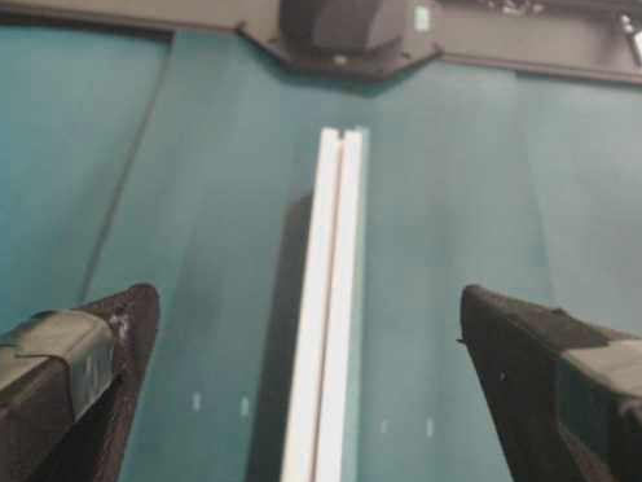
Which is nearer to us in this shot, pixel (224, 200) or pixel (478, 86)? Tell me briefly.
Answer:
Pixel (224, 200) is closer to the camera.
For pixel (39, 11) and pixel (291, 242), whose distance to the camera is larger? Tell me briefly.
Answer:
I think pixel (39, 11).
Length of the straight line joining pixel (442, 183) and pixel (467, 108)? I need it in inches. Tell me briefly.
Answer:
They're about 4.1in apart.
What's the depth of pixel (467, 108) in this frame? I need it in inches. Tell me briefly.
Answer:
About 27.7in.
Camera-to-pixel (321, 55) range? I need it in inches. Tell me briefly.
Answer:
Close to 27.4in.
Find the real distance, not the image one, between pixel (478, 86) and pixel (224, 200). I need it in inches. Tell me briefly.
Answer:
It's about 10.6in.
